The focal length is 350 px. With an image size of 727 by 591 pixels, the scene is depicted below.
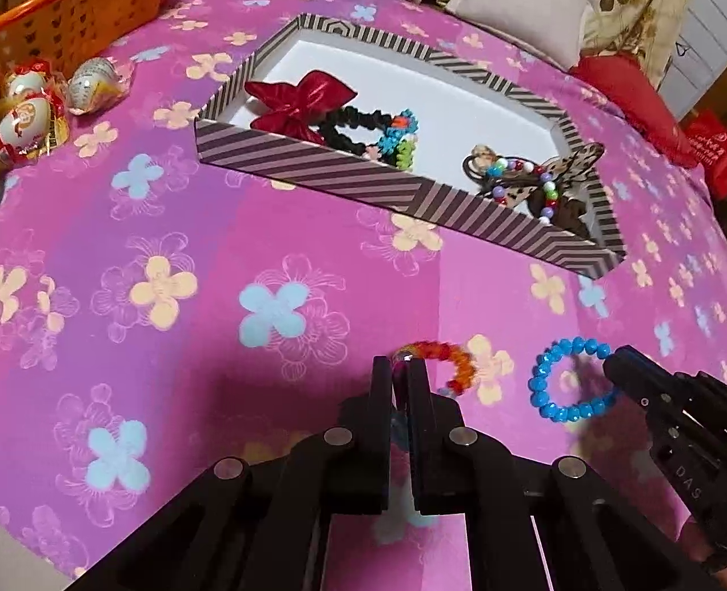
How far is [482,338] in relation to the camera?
198mm

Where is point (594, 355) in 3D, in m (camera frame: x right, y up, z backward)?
(0.168, -0.045, -0.215)

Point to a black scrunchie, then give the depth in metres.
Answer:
[352,120], 0.248 metres

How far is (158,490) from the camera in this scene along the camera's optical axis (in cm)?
12.0

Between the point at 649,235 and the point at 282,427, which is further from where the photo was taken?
the point at 649,235

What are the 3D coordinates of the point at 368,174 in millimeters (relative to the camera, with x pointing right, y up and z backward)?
(2, 70, -197)

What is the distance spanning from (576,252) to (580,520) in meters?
0.23

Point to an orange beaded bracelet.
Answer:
[460,365]

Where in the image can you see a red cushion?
[639, 105]

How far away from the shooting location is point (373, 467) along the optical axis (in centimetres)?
7.4

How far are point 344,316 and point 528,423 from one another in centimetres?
12.3

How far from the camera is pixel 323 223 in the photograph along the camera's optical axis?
0.683ft

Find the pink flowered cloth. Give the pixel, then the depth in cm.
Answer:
[171, 231], 17.9 cm

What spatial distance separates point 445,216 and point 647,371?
0.16m

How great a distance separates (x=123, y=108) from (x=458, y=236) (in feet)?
0.96

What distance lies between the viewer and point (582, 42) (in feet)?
2.19

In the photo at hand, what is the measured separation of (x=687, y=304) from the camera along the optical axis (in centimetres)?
29.4

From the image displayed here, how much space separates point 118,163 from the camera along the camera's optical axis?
0.19 m

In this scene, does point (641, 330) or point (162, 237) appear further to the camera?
point (641, 330)

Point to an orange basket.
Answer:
[68,20]

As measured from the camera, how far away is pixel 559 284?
0.24 m

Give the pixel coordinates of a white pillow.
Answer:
[520,8]

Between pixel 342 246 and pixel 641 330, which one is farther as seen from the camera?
pixel 641 330
